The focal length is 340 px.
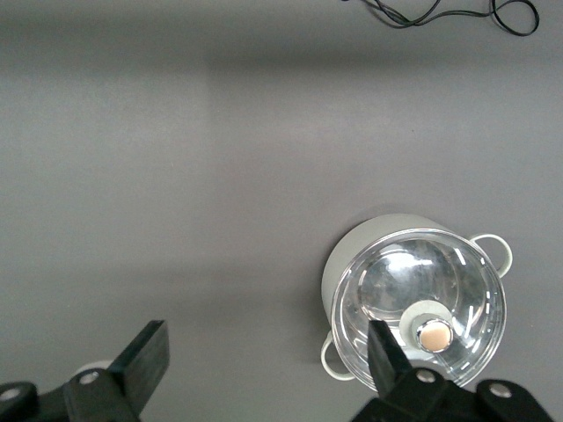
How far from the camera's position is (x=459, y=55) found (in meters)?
0.543

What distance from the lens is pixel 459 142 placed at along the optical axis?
56.0 centimetres

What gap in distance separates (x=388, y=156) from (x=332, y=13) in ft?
0.805

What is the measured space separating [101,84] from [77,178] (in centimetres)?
16.2

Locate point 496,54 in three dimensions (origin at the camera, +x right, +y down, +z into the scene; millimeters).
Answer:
(342, -255, 541)

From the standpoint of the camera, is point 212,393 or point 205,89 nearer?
point 205,89

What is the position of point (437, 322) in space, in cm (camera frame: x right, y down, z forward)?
(18.5, 13.2, 40.7)

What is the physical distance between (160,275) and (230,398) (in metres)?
0.263

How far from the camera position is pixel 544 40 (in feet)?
1.764

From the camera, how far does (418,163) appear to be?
1.855ft

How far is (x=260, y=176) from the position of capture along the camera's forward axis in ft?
1.873

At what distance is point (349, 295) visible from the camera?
1.700 feet

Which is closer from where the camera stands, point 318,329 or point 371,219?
point 371,219

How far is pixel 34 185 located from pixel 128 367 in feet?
1.970

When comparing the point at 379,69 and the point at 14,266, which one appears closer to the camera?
the point at 379,69

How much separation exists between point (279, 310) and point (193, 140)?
32.9cm

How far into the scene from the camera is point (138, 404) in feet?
0.394

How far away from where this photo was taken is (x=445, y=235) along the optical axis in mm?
456

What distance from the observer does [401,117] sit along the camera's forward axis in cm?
55.6

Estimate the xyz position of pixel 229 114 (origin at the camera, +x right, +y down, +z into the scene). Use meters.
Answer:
(-0.090, -0.160, 0.558)

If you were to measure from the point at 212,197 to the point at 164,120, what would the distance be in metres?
0.149
